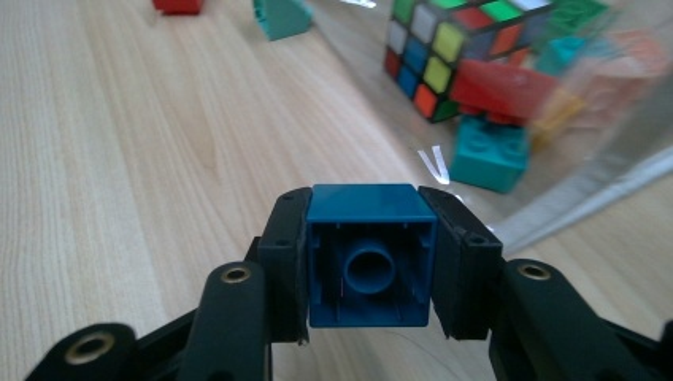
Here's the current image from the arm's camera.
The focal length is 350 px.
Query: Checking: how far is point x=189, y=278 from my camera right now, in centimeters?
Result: It's roughly 14.4 centimeters from the lens.
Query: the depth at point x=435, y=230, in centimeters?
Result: It's 8.0 centimeters away.
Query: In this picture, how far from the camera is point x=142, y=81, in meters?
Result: Point x=142, y=81 sits about 0.210 meters away.
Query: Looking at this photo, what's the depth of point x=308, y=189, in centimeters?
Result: Approximately 9.8 centimeters.
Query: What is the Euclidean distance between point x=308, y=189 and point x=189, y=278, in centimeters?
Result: Roughly 7.9 centimeters in a straight line.
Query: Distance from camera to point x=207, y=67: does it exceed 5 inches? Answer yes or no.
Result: Yes.
